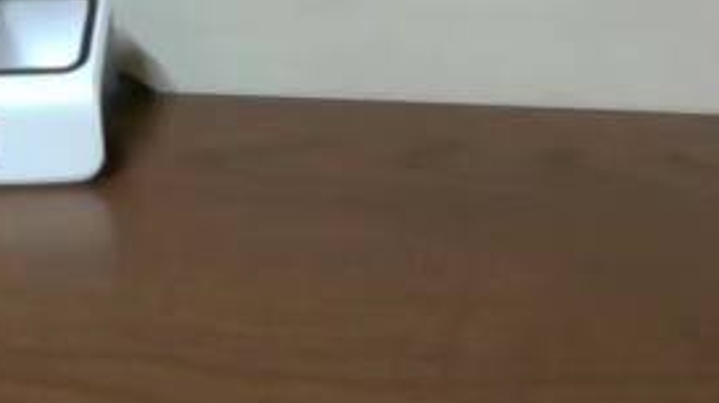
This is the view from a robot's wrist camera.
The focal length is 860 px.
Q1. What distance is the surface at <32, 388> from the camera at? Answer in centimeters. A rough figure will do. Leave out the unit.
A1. 35

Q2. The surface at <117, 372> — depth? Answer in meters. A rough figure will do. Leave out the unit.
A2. 0.36

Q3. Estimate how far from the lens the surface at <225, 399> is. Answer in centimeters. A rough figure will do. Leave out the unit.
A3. 34

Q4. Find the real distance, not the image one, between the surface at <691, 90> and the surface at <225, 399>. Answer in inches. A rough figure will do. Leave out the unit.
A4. 16

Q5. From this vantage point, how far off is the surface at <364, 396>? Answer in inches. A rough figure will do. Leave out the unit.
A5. 14

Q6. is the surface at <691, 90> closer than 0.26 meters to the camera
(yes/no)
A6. no

